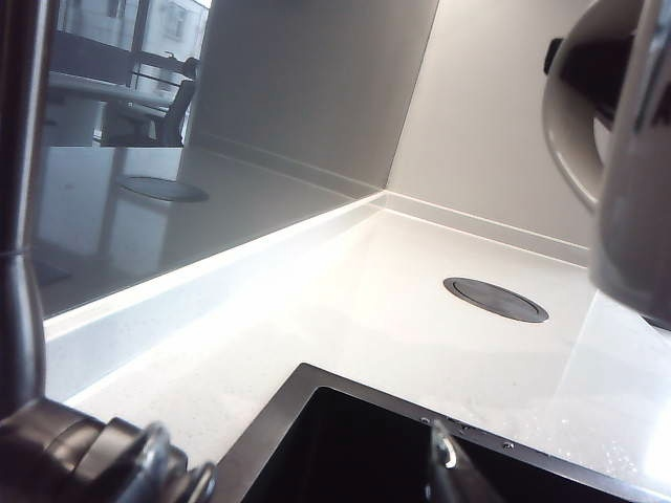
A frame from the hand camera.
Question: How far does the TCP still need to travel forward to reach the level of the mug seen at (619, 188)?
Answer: approx. 16 mm

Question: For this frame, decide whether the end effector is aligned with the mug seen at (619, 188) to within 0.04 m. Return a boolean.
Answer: false

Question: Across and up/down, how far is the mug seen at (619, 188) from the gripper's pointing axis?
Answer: right 58 mm, then up 48 mm

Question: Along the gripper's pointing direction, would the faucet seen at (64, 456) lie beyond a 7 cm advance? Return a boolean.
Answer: false

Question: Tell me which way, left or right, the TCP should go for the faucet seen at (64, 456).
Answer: left

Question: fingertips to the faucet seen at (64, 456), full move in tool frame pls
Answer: left 75 mm, then down 43 mm, then forward 30 mm

